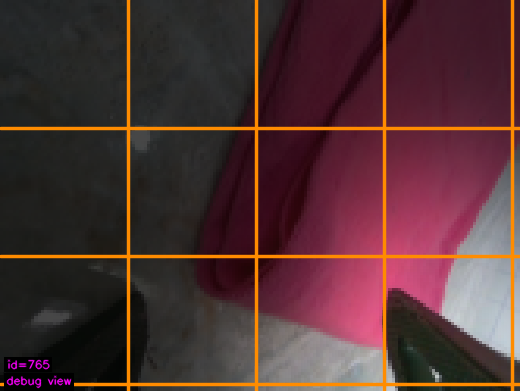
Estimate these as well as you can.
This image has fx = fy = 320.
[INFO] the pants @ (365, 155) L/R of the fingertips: right
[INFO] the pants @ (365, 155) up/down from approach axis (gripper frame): up 2.5 cm
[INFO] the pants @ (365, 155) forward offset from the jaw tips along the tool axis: 6.9 cm
